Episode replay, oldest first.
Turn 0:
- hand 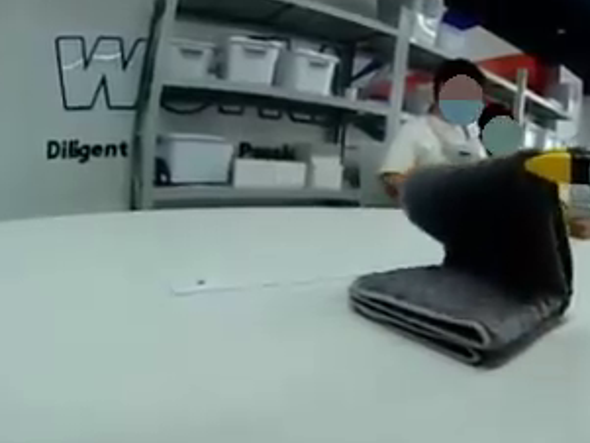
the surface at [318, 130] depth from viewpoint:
10.5 feet
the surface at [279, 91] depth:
7.4 feet
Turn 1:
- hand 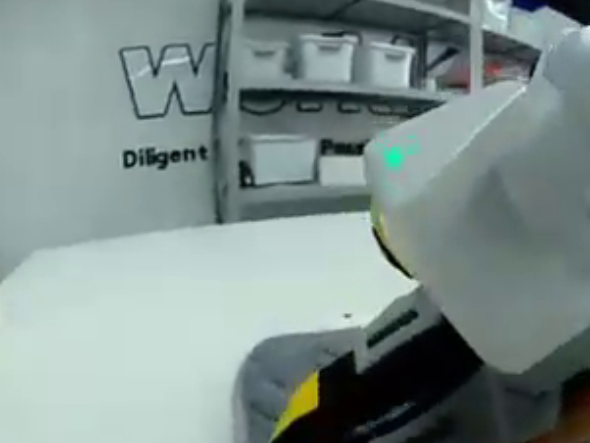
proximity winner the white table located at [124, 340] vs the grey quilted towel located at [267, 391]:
the grey quilted towel
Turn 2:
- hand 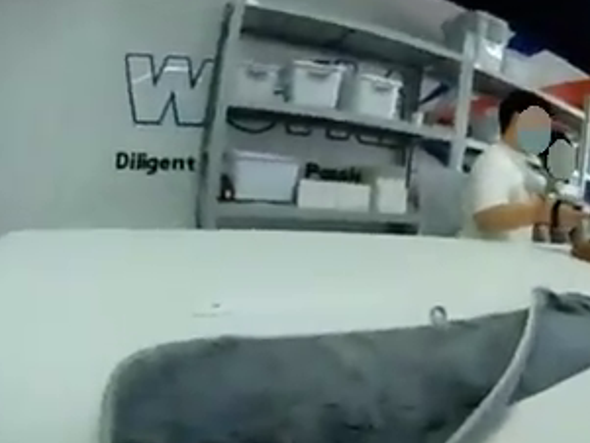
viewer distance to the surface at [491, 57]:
8.6 feet
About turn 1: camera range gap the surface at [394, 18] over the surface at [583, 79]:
8.1 feet
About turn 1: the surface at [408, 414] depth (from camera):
0.4 feet
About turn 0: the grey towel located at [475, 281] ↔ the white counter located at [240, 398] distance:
0.9 feet
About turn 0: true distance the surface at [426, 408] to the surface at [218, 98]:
9.1 feet
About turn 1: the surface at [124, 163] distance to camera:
8.0 feet
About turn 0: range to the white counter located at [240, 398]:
0.7 feet
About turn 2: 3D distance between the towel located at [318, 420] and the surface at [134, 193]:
8.3 feet
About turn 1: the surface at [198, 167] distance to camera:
8.6 feet
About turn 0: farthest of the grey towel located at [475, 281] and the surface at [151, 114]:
the surface at [151, 114]
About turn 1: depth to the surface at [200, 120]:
8.4 feet
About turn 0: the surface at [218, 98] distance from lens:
9.0 feet
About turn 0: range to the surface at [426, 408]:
0.7 feet
